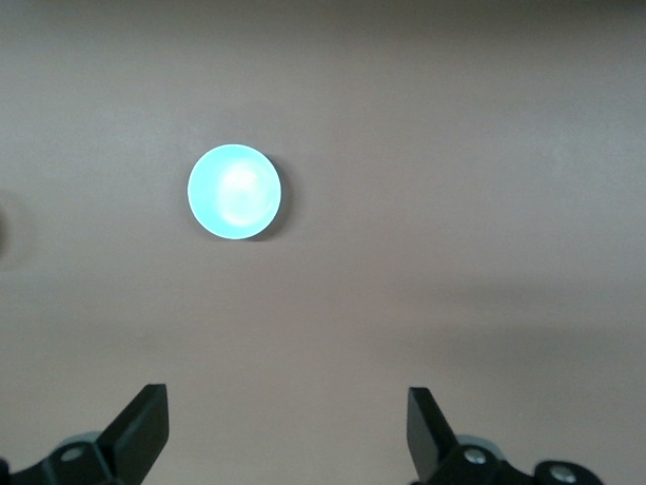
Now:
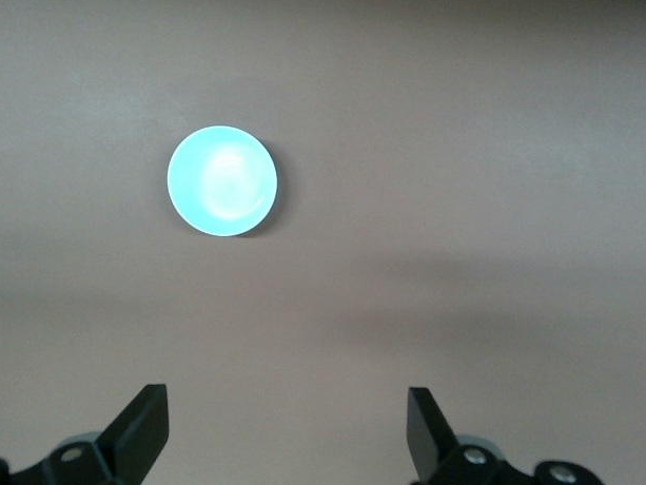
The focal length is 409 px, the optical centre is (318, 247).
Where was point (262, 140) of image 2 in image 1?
[268, 155]
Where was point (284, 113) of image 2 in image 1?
[285, 130]
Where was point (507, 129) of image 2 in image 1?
[487, 129]
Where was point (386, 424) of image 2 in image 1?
[395, 408]
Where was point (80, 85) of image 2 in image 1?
[114, 120]
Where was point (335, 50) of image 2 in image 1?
[327, 72]
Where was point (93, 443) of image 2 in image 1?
on the gripper
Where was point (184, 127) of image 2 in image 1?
[201, 148]
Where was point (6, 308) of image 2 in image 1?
[58, 313]
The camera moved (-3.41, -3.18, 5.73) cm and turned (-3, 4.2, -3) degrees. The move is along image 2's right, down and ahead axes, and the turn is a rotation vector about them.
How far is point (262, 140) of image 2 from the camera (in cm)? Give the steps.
Same point in image 1: (268, 155)
Lens distortion: small
Corrected for the turn = (268, 155) rotated by (3, -4.2, 3) degrees = (242, 128)
Disparity in x = 242 - 262 = -20 px
Pixels from centre = 242 - 318 = -76 px
Depth = (focal length · move right - pixels from centre · move ahead) / disparity = (409 · (-3.41) - (-76) · 5.73) / (-20) = (-1394.69 - (-435.48)) / (-20) = -959.21 / (-20) = 48.0 cm
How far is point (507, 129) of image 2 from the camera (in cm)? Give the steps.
Same point in image 1: (487, 129)
Lens distortion: small
Corrected for the turn = (487, 129) rotated by (3, -4.2, 3) degrees = (462, 117)
Disparity in x = 462 - 507 = -45 px
Pixels from centre = 462 - 318 = 144 px
Depth = (focal length · move right - pixels from centre · move ahead) / disparity = (409 · (-3.41) - 144 · 5.73) / (-45) = (-1394.69 - 825.12) / (-45) = -2219.81 / (-45) = 49.3 cm
